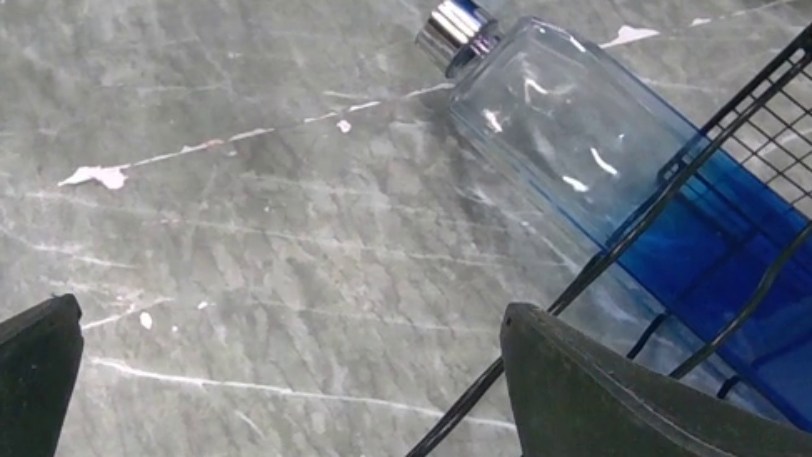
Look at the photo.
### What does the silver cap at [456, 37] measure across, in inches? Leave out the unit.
1.2

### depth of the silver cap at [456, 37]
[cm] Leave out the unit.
32.2

